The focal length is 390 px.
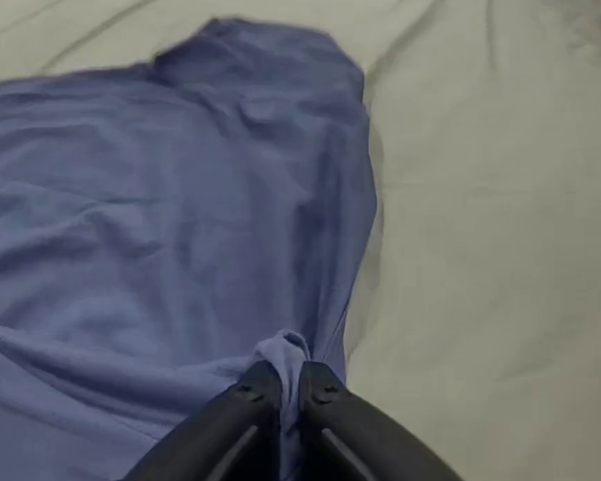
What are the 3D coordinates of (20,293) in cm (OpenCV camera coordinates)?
(-17.9, 3.8, 21.1)

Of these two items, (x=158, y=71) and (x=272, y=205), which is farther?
(x=158, y=71)

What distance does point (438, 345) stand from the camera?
206 millimetres

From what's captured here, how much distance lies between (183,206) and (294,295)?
0.320ft

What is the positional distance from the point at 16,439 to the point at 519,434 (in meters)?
0.255

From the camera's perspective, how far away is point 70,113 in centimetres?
31.7

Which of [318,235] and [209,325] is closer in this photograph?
[209,325]

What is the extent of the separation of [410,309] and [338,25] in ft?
1.182

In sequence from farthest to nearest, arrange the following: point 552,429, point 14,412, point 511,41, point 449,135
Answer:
1. point 511,41
2. point 449,135
3. point 552,429
4. point 14,412

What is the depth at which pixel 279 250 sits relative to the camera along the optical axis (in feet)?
0.743

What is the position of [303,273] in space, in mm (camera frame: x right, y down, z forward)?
(2, 18, 222)

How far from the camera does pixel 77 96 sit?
335mm

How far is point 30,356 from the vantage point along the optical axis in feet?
0.531

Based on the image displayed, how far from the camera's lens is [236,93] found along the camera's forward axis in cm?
31.5

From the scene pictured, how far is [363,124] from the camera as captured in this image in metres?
0.290

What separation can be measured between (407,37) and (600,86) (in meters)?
0.259

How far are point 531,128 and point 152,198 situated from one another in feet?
1.084

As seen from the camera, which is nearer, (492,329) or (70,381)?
(70,381)

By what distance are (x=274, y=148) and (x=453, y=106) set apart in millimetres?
179

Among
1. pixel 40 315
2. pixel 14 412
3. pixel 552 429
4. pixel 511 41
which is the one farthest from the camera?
pixel 511 41

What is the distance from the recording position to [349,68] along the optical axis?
0.341m

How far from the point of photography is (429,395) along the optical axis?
7.48 inches

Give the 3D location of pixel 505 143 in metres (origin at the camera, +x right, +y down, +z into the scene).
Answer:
(0.178, -0.080, 0.303)
